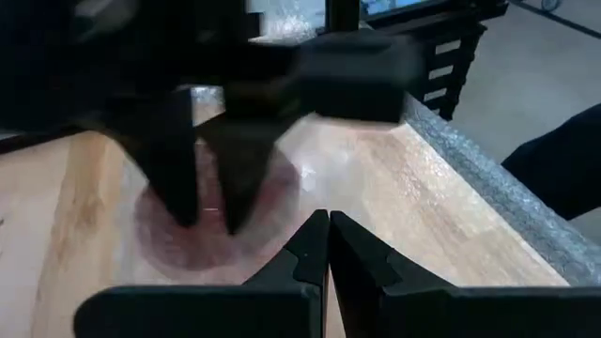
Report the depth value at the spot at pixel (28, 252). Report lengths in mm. Approximately 262 mm.
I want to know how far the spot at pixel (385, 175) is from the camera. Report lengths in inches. Roughly 11.7 in from the viewpoint.
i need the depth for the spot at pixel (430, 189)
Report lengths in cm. Roughly 28.0 cm.
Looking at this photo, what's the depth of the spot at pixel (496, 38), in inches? The spot at pixel (496, 38) sits about 80.6 in away.
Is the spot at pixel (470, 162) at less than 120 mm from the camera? No.
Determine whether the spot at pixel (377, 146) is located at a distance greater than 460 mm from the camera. No.
